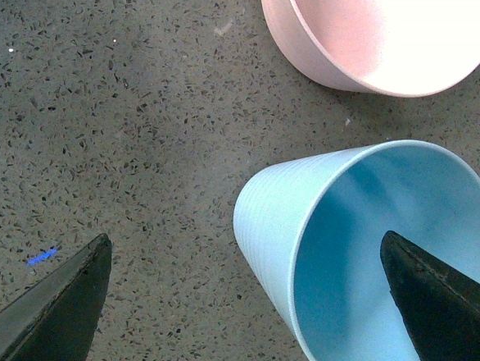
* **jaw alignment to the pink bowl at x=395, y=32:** Right 9 cm, then up 4 cm.
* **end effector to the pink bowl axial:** 12 cm.
